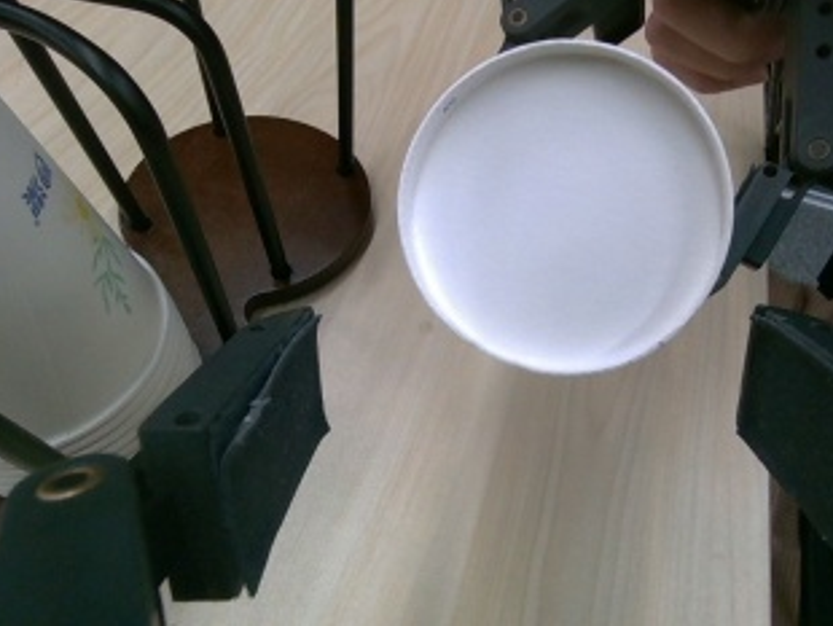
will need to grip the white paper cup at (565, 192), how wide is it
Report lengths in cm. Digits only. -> 5.4
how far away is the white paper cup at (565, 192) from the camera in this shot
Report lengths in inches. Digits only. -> 3.7
